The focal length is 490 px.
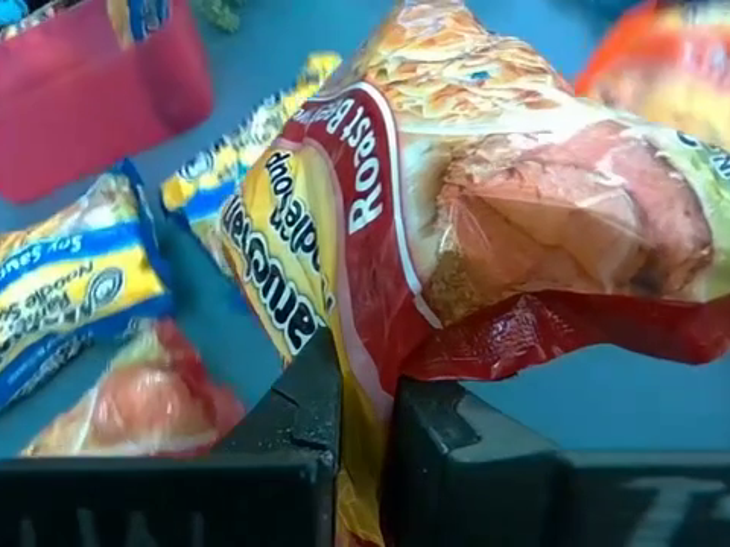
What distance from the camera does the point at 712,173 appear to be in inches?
3.62

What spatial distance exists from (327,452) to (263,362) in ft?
0.49

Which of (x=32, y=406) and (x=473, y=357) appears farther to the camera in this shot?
(x=32, y=406)

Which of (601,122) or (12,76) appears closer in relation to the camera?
(601,122)

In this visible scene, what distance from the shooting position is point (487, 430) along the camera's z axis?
0.214 ft

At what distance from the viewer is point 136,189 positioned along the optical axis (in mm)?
269

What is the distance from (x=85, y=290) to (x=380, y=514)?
199 millimetres

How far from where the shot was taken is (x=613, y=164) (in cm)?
8.6

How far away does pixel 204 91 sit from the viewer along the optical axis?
319 millimetres

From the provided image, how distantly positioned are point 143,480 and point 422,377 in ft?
0.18

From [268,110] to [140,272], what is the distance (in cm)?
11.1

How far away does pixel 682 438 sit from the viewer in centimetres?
15.6

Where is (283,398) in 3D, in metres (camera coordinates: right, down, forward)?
(-0.012, 0.018, 0.072)

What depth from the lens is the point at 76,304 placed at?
22.3cm

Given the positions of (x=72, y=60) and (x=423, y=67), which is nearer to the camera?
(x=423, y=67)

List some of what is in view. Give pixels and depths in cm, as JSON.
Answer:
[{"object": "red-trimmed packet", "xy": [502, 199], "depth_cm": 8.1}]

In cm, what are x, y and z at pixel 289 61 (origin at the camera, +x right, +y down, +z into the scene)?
(-5.4, -15.1, 34.9)

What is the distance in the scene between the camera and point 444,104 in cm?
9.8
